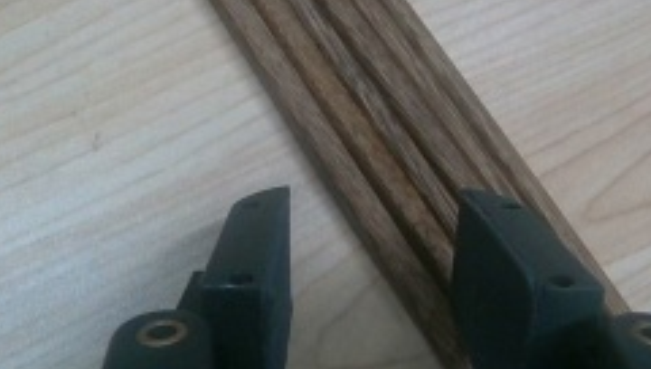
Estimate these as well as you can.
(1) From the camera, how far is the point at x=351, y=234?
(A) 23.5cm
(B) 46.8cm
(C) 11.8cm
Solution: C
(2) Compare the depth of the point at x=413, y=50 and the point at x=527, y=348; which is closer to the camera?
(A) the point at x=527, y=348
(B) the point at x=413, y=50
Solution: A
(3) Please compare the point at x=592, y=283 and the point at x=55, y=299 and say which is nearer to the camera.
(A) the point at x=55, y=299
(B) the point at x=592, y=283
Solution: B
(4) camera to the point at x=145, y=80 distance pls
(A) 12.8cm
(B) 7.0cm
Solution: A
